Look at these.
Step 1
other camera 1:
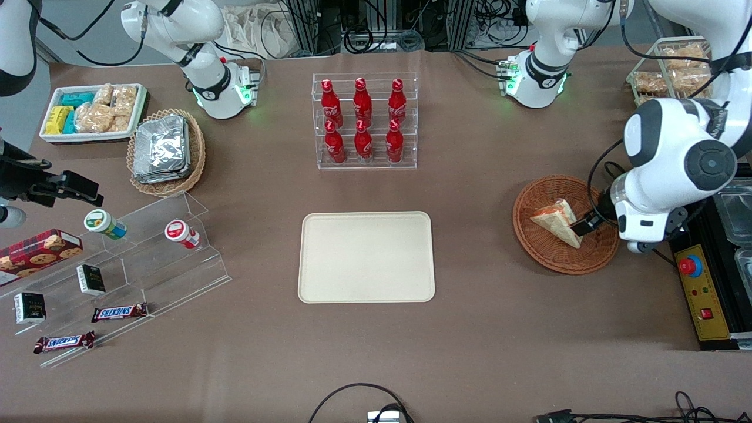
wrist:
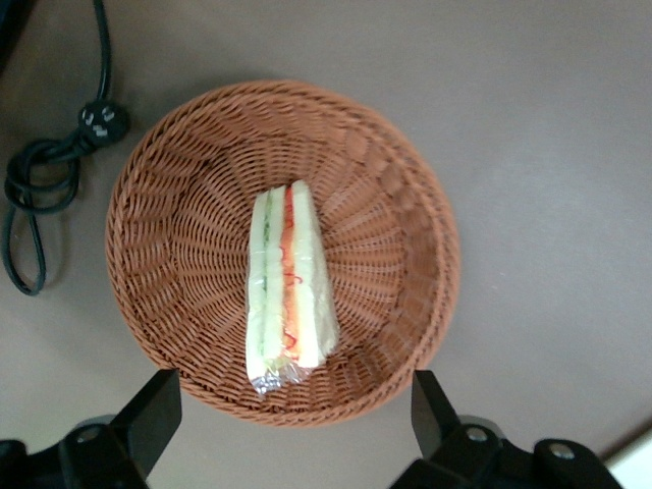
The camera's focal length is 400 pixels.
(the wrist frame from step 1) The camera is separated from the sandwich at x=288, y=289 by 27.9 centimetres.
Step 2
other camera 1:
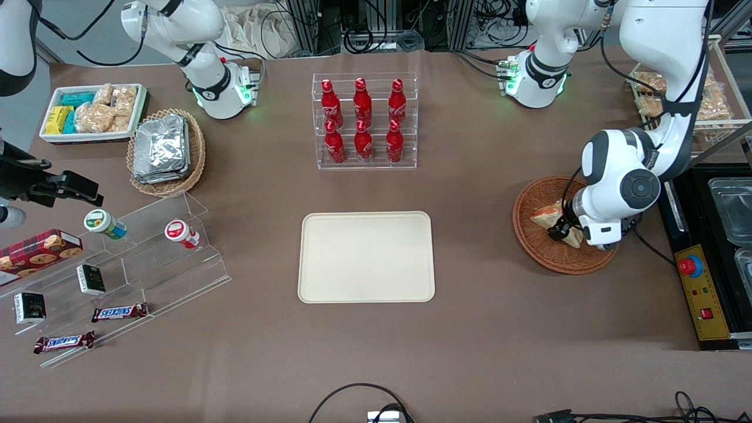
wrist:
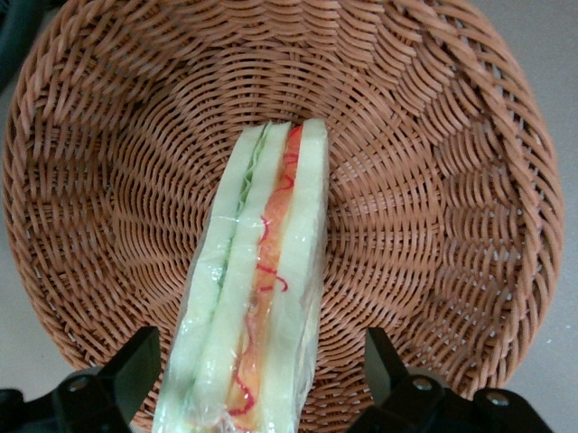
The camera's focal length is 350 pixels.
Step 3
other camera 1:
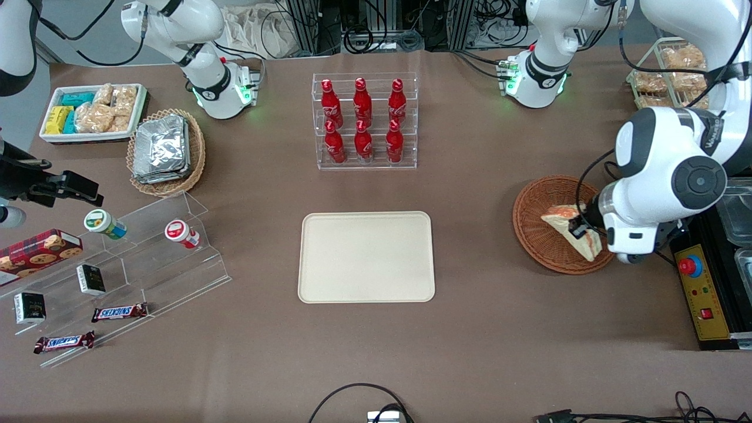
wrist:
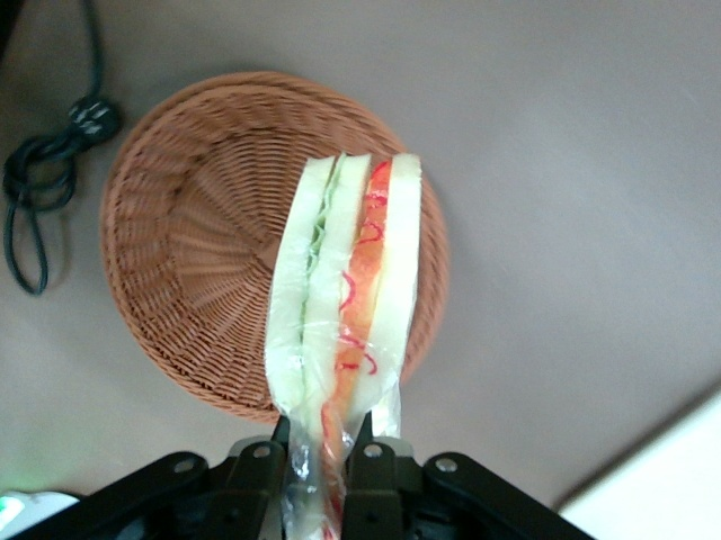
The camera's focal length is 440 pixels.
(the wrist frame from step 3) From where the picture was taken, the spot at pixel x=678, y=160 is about 33.3 centimetres away.
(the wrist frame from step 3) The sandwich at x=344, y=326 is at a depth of 13.8 centimetres.
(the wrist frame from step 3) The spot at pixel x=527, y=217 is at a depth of 36.2 centimetres.
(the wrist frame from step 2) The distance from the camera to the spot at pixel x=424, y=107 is 17.6 centimetres.
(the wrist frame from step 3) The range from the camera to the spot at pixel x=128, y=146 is 34.0 centimetres.
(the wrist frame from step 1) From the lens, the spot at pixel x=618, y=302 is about 34.9 centimetres away.
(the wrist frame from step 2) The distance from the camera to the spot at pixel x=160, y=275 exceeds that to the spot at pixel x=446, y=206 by 4.5 centimetres.
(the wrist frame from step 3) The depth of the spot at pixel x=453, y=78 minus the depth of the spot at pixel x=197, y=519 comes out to 23.6 centimetres.
